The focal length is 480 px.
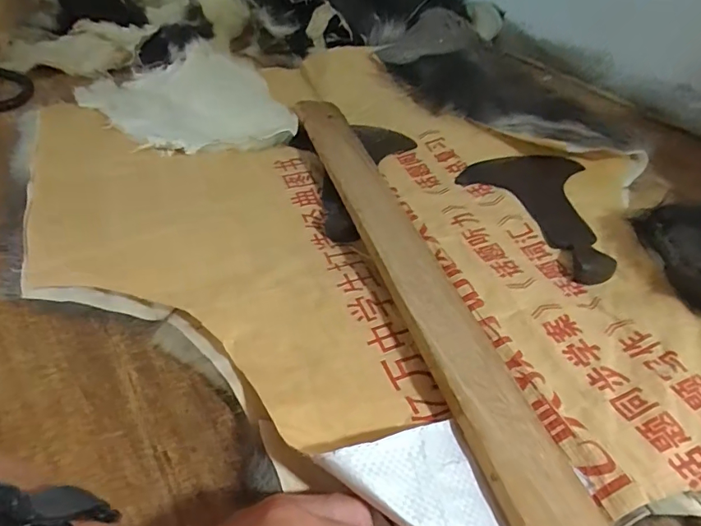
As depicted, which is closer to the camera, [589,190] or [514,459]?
[514,459]

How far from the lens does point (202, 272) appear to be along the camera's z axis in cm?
35.5

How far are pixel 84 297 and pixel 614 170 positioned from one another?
46.3 centimetres

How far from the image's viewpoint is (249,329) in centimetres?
32.6

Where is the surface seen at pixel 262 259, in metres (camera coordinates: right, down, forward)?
(-0.067, -0.003, 0.366)

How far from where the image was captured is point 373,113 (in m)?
0.523

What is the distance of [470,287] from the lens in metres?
0.349

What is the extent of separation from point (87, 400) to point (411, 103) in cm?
41.4

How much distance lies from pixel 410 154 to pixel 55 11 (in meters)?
0.579

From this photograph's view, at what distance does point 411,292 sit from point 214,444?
0.509ft

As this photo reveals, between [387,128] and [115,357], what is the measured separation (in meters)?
0.346

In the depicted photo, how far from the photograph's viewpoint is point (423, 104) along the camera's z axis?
51.6 cm

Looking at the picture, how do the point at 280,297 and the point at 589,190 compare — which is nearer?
the point at 280,297

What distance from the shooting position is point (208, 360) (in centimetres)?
31.8

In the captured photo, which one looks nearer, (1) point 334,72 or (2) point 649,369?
(2) point 649,369

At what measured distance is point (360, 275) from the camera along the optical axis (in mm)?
358

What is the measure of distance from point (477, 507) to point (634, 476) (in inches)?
3.41

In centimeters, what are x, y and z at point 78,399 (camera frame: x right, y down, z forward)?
(-17.7, 8.9, 31.1)

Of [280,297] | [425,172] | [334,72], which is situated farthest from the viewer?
[334,72]

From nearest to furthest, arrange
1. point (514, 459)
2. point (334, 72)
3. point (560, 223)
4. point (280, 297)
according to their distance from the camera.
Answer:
point (514, 459)
point (280, 297)
point (560, 223)
point (334, 72)

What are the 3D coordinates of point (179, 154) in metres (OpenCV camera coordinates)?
(-0.166, -0.106, 0.464)

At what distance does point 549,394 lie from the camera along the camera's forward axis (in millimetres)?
289

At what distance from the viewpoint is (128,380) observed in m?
0.319
